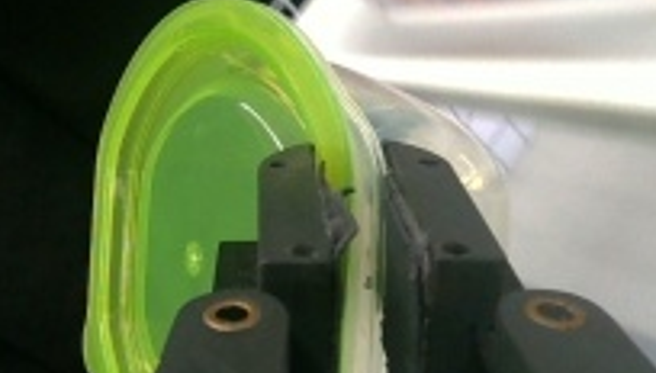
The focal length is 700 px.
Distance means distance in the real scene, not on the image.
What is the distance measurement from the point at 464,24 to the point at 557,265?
0.205 m

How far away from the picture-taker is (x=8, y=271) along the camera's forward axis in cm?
121.5

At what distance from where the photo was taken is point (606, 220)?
40.2cm

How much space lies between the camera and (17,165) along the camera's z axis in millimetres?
1209

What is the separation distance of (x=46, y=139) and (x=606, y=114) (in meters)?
1.197

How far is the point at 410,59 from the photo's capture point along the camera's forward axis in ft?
0.876

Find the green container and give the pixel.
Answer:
(204, 213)

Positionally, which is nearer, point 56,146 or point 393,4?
point 393,4

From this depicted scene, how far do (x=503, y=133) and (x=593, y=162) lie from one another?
0.091 m

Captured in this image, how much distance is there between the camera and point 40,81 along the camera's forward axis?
119.6cm

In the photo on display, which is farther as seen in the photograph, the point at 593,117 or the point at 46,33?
the point at 46,33

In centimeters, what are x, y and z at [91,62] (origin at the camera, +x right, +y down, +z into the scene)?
(-42.7, -22.4, 123.3)

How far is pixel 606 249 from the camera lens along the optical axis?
39.1 centimetres

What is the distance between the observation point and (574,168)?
1.452ft

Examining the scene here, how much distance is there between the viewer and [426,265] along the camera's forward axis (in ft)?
0.259

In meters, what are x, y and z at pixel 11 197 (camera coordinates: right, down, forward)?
(-0.561, 0.020, 1.207)

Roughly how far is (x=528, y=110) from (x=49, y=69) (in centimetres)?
114.9

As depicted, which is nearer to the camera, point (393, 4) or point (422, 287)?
point (422, 287)
